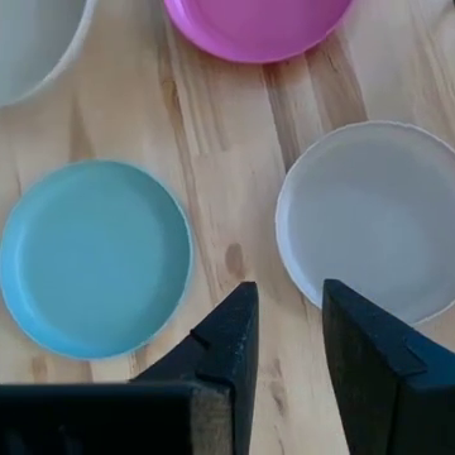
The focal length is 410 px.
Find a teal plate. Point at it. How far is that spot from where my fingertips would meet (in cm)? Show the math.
Where the fingertips would meet: pixel (293, 298), depth ≈ 10.9 cm
Teal plate: pixel (95, 254), depth ≈ 39.8 cm
Ahead = object depth - fingertip depth = 39.8 - 10.9 = 28.9 cm
Right of the fingertips ≈ -16.4 cm
Down from the fingertips ≈ 0.7 cm
Total distance = √(ahead² + right² + down²) = √(28.9² + (-16.4)² + 0.7²) = 33.2 cm
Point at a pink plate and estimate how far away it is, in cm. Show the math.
Location: (247, 30)
Edge pixels: (181, 31), (331, 31)
Span in pixels = 331 - 181 = 150 px
Real span ≈ 14.3 cm
Distance = focal length × real span / span in pixels = 410 × 14.3 / 150 = 39.1 cm
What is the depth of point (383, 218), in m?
0.383
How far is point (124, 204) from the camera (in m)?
0.400
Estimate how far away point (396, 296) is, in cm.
37.5
